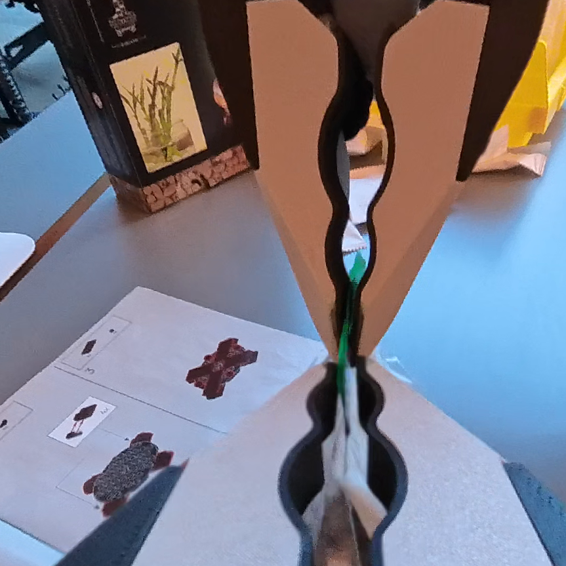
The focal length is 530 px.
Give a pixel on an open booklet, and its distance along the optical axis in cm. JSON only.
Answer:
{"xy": [144, 396], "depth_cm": 35.6}

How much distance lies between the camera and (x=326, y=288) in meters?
0.165

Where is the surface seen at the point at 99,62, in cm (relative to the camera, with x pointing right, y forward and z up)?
(-13.2, 47.9, 15.5)

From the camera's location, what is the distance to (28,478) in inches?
12.32

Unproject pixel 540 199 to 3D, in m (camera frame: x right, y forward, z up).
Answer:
(0.240, 0.489, 0.072)

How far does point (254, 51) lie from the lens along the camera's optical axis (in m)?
0.163

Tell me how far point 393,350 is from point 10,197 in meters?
0.439

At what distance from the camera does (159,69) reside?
51.0 cm

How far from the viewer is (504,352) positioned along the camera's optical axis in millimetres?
342

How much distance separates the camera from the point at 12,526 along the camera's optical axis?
0.289 metres

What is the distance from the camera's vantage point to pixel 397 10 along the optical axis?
17.1 centimetres

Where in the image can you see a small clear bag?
(343, 546)

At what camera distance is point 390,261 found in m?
0.158
